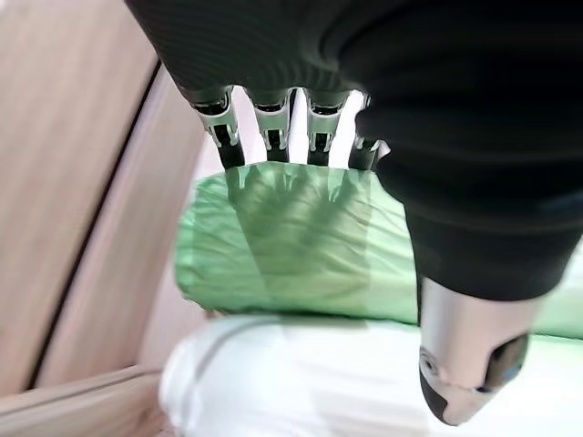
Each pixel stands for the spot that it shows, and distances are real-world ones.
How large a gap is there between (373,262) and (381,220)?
0.018 metres

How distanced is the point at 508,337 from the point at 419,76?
0.055m

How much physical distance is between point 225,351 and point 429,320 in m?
0.105

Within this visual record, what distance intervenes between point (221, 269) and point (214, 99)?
0.068m

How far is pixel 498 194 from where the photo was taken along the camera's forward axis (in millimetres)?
47

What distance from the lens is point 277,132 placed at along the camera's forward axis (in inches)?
5.82

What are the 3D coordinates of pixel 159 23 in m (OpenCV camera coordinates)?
(-0.032, -0.049, 0.066)

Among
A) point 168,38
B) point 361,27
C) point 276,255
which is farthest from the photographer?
point 276,255

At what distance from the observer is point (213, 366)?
0.454ft

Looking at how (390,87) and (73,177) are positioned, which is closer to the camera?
(390,87)

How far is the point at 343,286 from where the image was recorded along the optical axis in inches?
4.59

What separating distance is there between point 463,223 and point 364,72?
1.31 inches

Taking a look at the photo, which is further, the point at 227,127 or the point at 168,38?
the point at 227,127

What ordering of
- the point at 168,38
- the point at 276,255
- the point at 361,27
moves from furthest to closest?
the point at 276,255, the point at 168,38, the point at 361,27

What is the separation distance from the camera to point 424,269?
6.4 centimetres

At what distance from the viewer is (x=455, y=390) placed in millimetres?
74

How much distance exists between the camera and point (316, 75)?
78 millimetres

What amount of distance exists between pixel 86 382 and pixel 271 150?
0.463 feet

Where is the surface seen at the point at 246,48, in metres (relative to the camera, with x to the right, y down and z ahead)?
(-0.012, -0.046, 0.070)

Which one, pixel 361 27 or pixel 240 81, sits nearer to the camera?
pixel 361 27

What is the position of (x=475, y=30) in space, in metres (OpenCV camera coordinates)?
(0.024, -0.028, 0.038)

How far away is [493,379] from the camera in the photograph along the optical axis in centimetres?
6.8

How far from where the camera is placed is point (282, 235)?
0.380 feet
